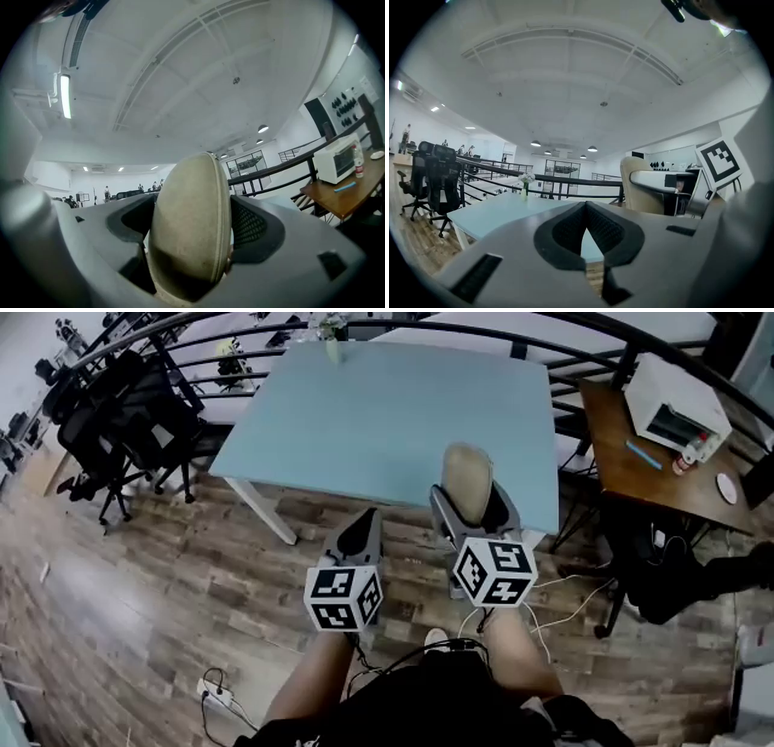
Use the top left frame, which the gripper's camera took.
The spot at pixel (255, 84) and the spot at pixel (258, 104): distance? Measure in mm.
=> about 1139 mm
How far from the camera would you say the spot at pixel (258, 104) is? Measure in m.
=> about 3.073 m
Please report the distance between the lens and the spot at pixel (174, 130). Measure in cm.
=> about 399.9 cm
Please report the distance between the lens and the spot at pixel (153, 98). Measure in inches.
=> about 89.6 in
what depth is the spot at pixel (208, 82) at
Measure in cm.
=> about 216.0 cm
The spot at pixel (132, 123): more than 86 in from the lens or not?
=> yes
